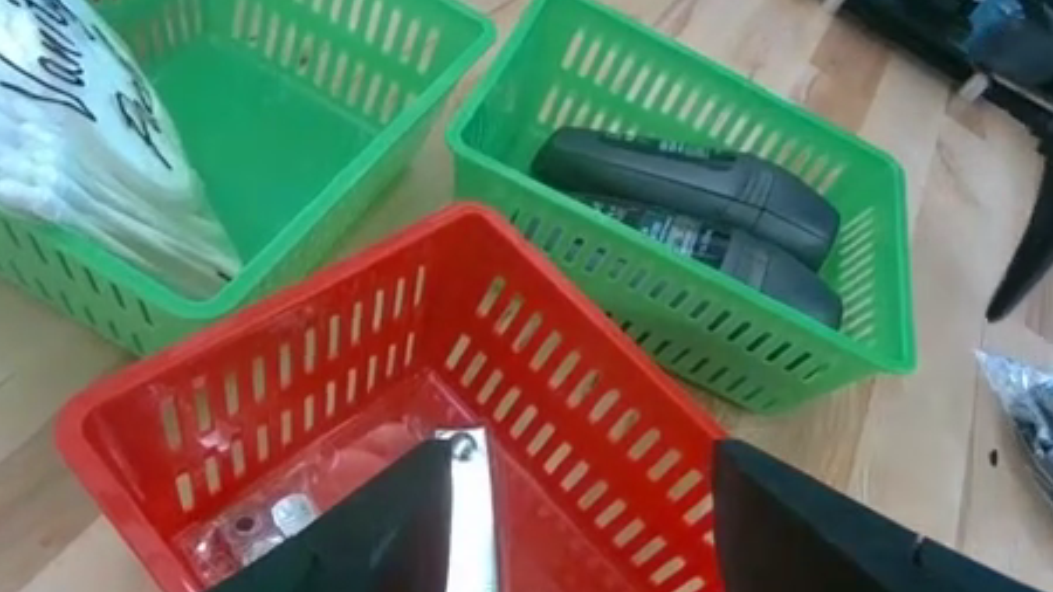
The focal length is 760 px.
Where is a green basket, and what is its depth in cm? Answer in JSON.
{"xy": [590, 71], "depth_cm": 29.1}
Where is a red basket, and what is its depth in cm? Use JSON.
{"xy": [438, 331], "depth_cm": 21.9}
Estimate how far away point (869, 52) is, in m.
0.478
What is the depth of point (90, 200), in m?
0.162
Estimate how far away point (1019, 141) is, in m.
0.478
